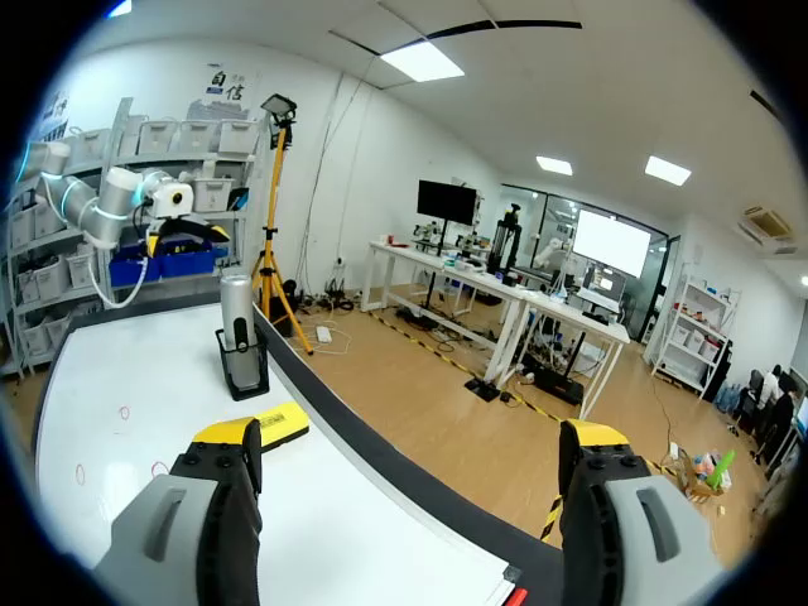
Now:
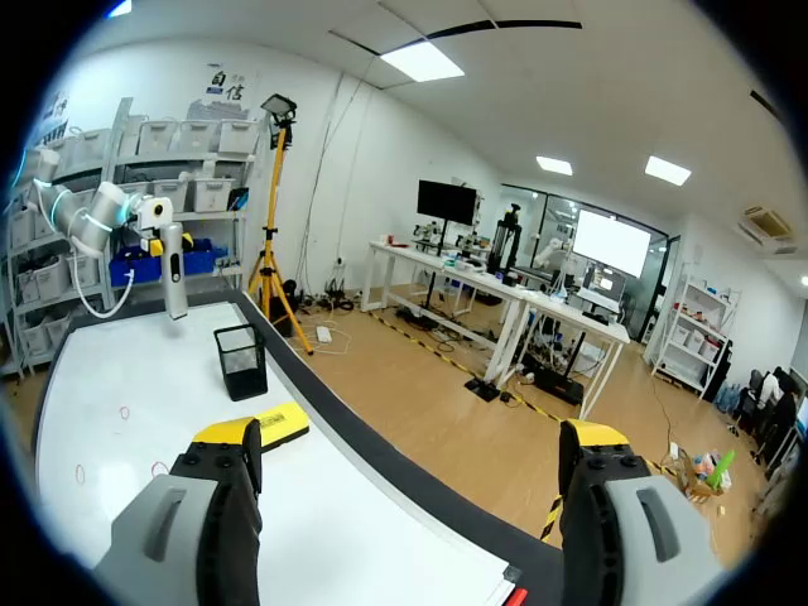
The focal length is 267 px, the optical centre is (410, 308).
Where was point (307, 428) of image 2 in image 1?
[307, 428]
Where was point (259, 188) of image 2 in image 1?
[259, 188]
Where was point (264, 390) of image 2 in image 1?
[265, 390]
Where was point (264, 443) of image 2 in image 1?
[264, 443]
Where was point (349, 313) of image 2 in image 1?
[349, 313]
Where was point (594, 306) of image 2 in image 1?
[593, 306]
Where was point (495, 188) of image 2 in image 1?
[495, 188]
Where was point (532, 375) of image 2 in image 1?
[532, 375]
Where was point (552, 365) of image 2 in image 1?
[552, 365]
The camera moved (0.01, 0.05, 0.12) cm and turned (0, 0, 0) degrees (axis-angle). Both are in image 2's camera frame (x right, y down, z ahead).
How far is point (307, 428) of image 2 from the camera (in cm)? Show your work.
Same point in image 1: (307, 428)
Lens distortion: too large to triangulate
Depth ≈ 33.0 cm
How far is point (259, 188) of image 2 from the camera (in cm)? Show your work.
Same point in image 1: (259, 188)
Lens distortion: too large to triangulate
Depth ≈ 198.9 cm
